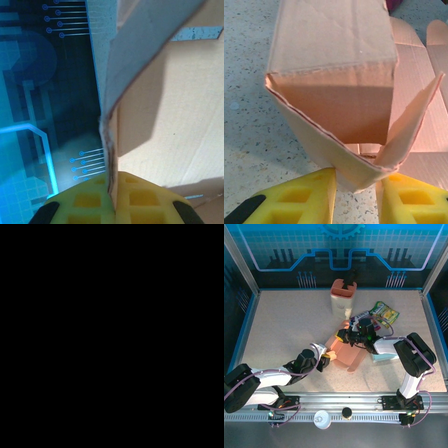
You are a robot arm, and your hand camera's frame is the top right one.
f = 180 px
the box at [334, 56] less than 11 cm from the end effector fingertips
Answer yes or no.

yes

